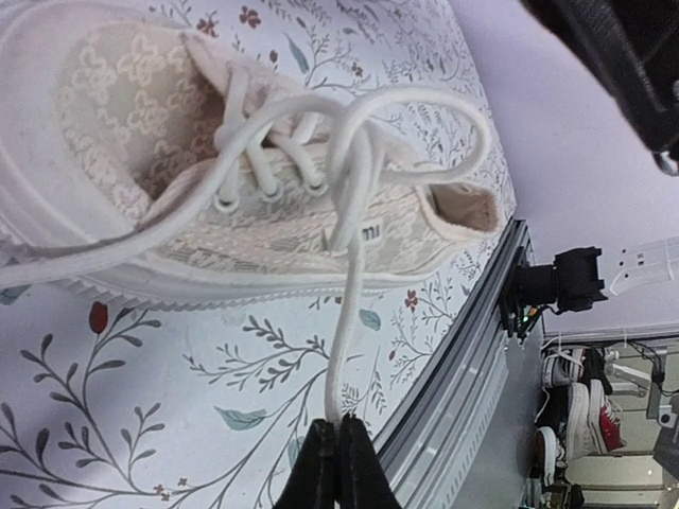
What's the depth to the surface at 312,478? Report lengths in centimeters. 6.4 cm
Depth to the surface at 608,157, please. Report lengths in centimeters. 53.9 cm
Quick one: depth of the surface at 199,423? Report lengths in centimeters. 13.3 cm
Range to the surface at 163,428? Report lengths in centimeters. 12.0 cm
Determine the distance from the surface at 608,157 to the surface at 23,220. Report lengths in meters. 0.777 m
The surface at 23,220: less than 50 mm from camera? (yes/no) no
